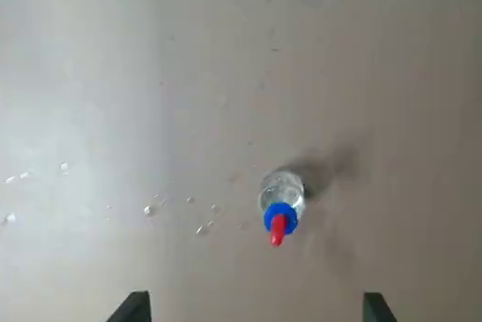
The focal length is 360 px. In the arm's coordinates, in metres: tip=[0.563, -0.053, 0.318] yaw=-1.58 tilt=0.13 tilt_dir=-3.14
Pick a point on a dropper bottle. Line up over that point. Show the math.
Dropper bottle: pixel (281, 204)
Where the gripper would land: (272, 153)
Offset right in the image: about 0.010 m
Offset up in the image: about -0.033 m
Image right, in the arm's axes = (cos(yaw), sin(yaw)) = (cos(-1.58), sin(-1.58)) = (-0.009, -1.000)
Image up, in the arm's axes = (-sin(yaw), cos(yaw)) = (1.000, -0.009)
Move = offset right * image right + offset up * image up = 0.010 * (-0.009, -1.000) + (-0.033) * (1.000, -0.009) = (-0.033, -0.010) m
Target = tip + move = (0.563, -0.053) + (-0.033, -0.010) = (0.530, -0.063) m
Distance to move = sqrt((-0.033)^2 + (-0.010)^2) = 0.034 m
Already lined up (within 0.02 m)? 0.034 >= 0.02, so no
